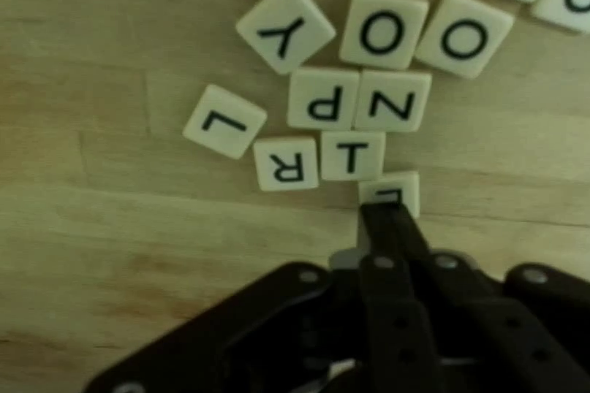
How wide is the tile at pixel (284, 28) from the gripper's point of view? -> 0.019 m
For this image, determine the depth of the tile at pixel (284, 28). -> 0.133 m
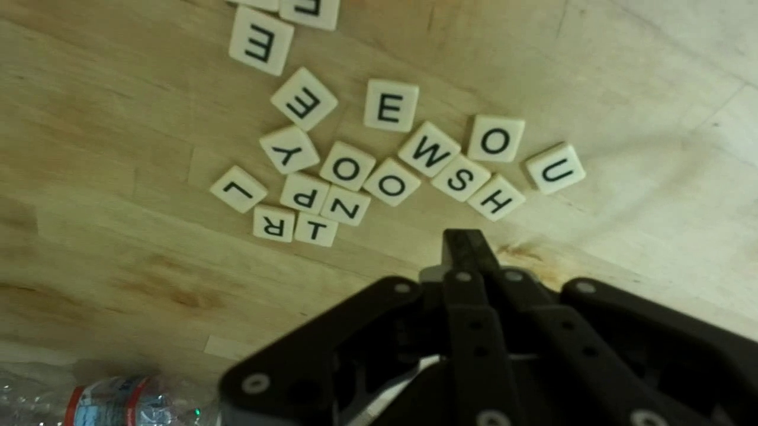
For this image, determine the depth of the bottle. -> 0.281 m
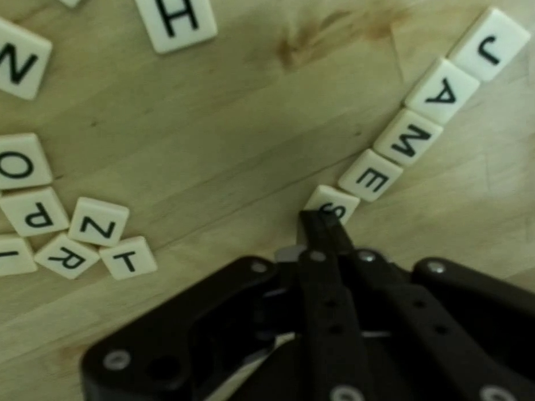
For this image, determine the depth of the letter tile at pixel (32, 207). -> 0.147 m
